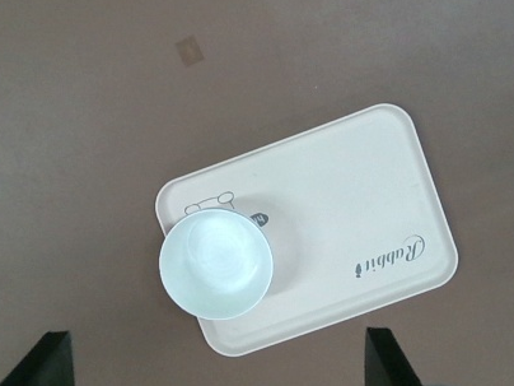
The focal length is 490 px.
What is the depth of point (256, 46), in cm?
55.1
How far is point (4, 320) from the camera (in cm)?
58.6
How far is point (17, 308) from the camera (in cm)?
58.5
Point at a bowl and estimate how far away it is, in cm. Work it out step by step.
Pixel: (216, 265)
Endpoints: (159, 263), (272, 263)
Apparent span = 272 − 159 = 113 px
Real span ≈ 11.9 cm
Depth = focal length × real span / apparent span = 490 × 11.9 / 113 = 51.6 cm
